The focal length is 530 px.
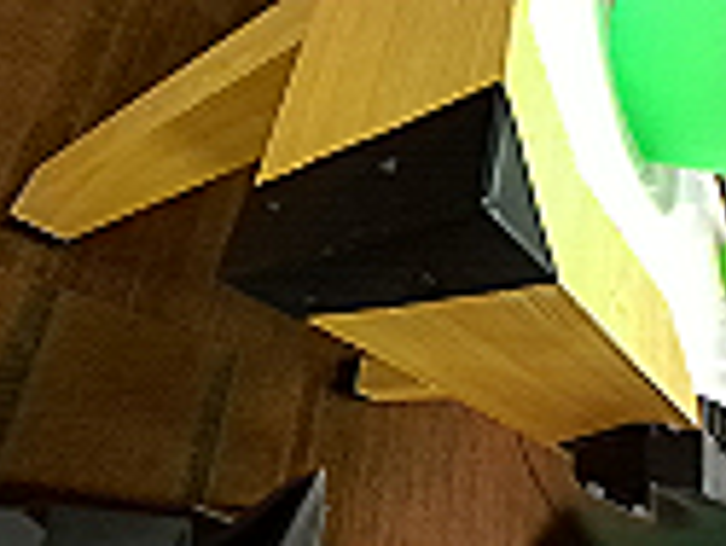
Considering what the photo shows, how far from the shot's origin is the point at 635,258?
272 mm

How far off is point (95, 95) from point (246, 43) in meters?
0.604

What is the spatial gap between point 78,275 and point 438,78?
2.602 feet

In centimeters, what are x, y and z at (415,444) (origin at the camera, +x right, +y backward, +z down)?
(13.7, -136.4, 44.5)

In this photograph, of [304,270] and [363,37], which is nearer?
[304,270]

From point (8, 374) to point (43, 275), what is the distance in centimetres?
14.5

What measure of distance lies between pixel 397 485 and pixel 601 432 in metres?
1.008

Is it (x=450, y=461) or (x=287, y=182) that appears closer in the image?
(x=287, y=182)

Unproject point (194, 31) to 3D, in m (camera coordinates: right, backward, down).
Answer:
(-0.328, -1.060, -0.473)

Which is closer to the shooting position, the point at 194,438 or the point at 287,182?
the point at 287,182

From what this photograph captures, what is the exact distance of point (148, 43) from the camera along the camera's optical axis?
3.227ft

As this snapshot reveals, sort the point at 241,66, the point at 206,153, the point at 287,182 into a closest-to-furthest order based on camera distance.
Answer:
the point at 287,182
the point at 241,66
the point at 206,153

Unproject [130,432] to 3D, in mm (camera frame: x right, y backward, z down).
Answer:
(-365, -863, 253)

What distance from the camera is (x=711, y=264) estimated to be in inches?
21.72

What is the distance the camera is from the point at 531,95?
0.193 metres

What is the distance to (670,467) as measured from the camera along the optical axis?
1.052 ft

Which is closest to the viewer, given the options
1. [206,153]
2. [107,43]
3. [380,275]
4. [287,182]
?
[380,275]

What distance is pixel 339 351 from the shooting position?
121.9 centimetres

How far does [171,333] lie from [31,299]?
21.4 cm

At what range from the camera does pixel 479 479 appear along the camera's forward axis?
1.551 meters

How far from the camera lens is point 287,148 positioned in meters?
0.262

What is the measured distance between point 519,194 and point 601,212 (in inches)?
3.56

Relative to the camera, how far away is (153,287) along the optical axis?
3.039ft
